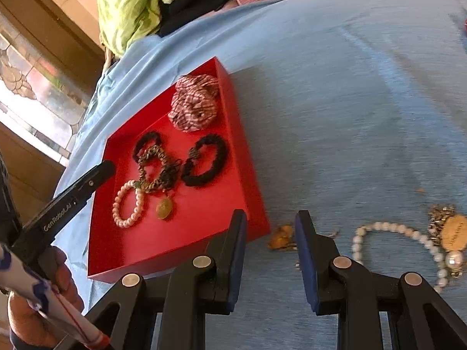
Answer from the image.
The translation of the plaid scrunchie @ (193, 104) that puts it where the red tray @ (154, 245) is, in camera coordinates, is 1 inch left, 6 inches down and 2 inches back.
Vertical direction of the black beaded scrunchie @ (193, 180) from the plaid scrunchie @ (193, 104) in the frame: down
